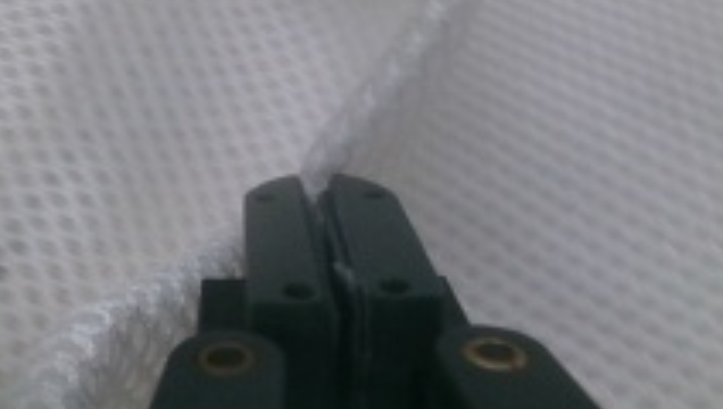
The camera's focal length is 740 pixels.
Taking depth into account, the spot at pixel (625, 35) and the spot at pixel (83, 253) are 13.0 cm apart.
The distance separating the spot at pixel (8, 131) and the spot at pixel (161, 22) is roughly 4.3 cm.
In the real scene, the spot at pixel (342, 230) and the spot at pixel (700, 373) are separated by 6.6 cm, point to point.
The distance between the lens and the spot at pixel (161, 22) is 15.8 cm.
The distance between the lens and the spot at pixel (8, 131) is 13.3 cm.
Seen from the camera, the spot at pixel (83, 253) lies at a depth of 12.2 cm.
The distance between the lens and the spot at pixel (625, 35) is 17.9 cm.
